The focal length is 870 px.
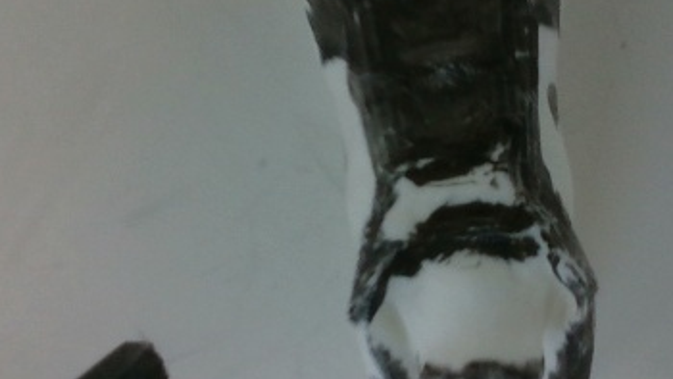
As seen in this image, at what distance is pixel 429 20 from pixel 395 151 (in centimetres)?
2.5

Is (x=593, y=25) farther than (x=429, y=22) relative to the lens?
Yes

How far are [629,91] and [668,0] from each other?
0.02 meters

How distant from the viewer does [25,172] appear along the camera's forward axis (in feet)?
0.71

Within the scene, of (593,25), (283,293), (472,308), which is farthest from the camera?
(283,293)

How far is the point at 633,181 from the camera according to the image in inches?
8.26

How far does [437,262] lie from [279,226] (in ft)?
0.26

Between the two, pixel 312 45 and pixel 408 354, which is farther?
pixel 312 45

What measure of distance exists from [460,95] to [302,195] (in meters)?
0.07

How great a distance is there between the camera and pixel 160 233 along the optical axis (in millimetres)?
220

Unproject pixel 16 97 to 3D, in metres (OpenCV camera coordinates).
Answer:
(-0.077, -0.022, 0.214)

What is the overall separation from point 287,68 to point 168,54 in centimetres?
2.8

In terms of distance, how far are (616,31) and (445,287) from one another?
90 mm

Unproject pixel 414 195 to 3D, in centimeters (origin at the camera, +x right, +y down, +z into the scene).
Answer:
(1.4, 0.1, 15.1)

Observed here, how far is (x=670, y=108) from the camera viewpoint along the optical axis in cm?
20.5

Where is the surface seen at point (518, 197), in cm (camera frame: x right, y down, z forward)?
(3.1, 0.1, 14.8)

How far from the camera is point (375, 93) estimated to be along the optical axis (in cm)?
15.8

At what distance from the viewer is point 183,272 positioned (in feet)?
0.73

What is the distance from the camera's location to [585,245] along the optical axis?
0.705ft

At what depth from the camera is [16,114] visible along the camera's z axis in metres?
0.21

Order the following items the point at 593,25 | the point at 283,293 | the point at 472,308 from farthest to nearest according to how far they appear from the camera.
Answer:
the point at 283,293 > the point at 593,25 > the point at 472,308

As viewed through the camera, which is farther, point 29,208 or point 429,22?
point 29,208

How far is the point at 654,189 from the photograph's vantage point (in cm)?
21.0
